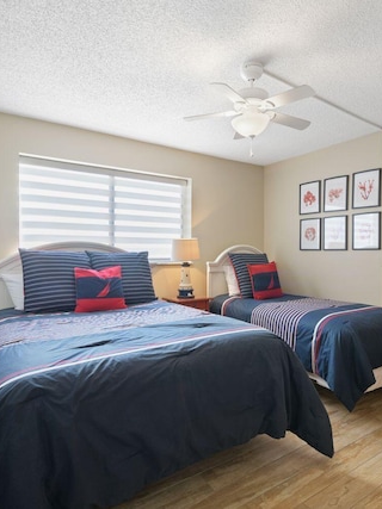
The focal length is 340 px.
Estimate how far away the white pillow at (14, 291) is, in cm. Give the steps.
Endpoints: (11, 272), (15, 309)
True size ≈ 29.8 cm
Size in the image = √((15 − 11)² + (309 − 272)²) = 37 px
Distance = focal length × true size ÷ size in the image = 340 × 29.8 ÷ 37 = 273.8 cm
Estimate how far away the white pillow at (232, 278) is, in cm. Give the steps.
Endpoints: (228, 264), (234, 296)
True size ≈ 38.5 cm
Size in the image = √((234 − 228)² + (296 − 264)²) = 33 px
Distance = focal length × true size ÷ size in the image = 340 × 38.5 ÷ 33 = 396.7 cm
